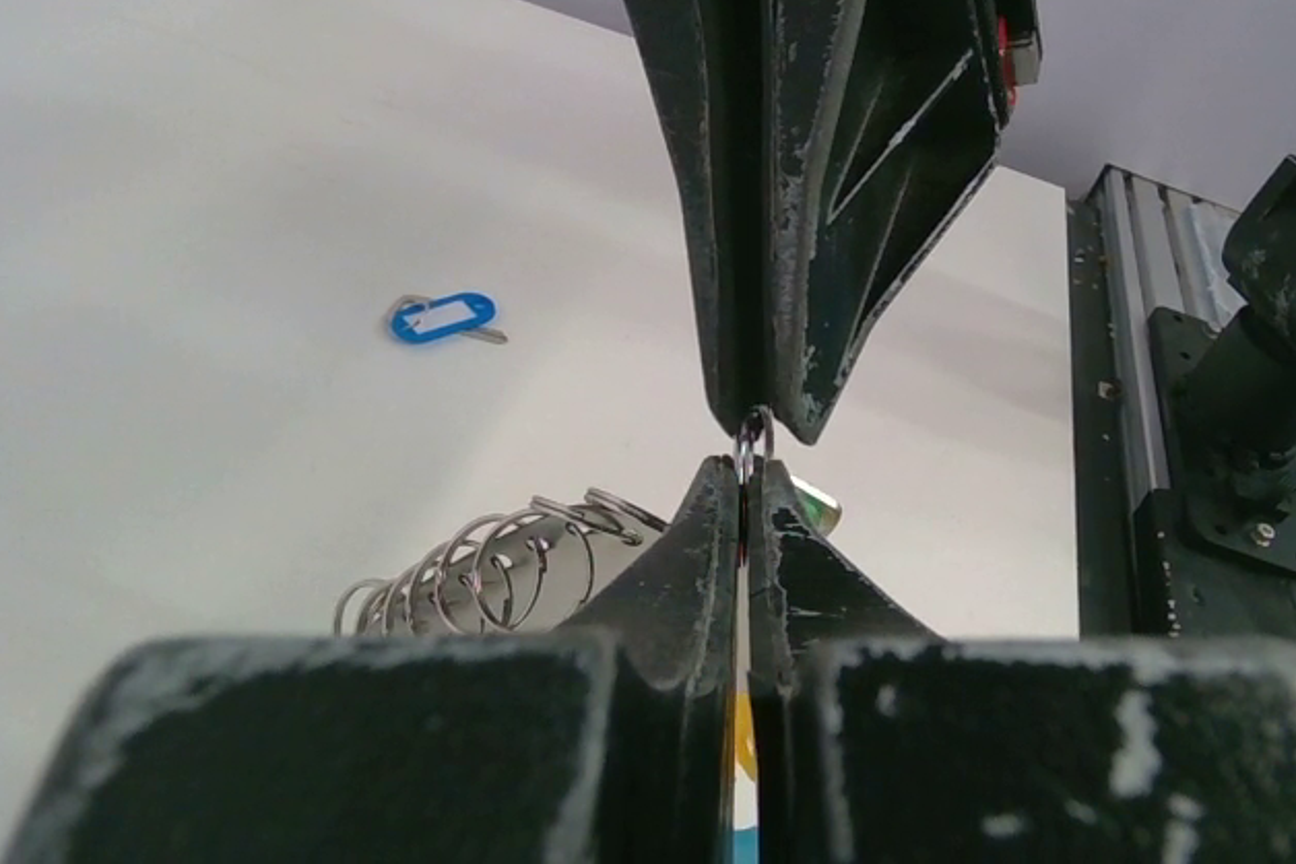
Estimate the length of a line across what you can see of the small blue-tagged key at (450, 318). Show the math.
Real size ≈ 4.4 cm
Edge pixels: (389, 318), (492, 318)
Size in pixels = 492 - 389 = 103 px
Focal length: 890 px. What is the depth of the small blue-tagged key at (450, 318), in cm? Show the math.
Distance from the camera = focal length · real size / size in pixels = 890 · 4.4 / 103 = 38.0 cm
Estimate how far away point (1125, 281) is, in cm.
58.7
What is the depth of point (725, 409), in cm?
14.5
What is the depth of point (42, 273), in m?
0.37
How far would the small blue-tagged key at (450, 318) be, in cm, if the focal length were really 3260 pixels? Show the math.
Distance from the camera = focal length · real size / size in pixels = 3260 · 4.4 / 103 = 139.3 cm
